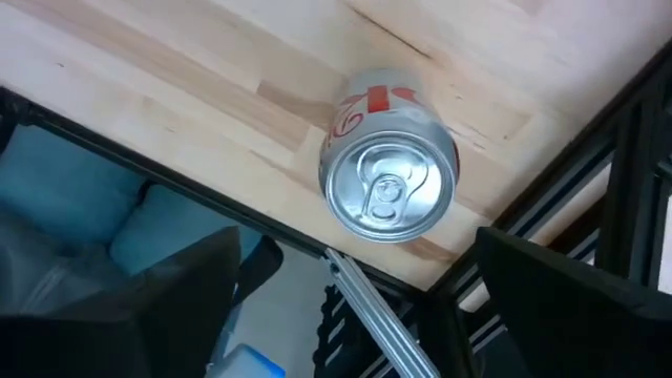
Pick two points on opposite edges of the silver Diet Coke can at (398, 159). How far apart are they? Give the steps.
Actual span ≈ 6.2 cm
Edge pixels: (328, 135), (457, 181)
Apparent span = √((457 − 328)² + (181 − 135)²) = 137 px
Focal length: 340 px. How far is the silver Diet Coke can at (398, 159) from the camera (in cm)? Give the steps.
Depth = focal length × actual span ÷ apparent span = 340 × 6.2 ÷ 137 = 15.4 cm
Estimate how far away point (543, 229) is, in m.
0.285
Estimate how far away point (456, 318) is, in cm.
29.2
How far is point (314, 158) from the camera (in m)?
0.283
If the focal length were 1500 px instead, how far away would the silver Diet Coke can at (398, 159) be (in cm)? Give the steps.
Depth = focal length × actual span ÷ apparent span = 1500 × 6.2 ÷ 137 = 67.9 cm
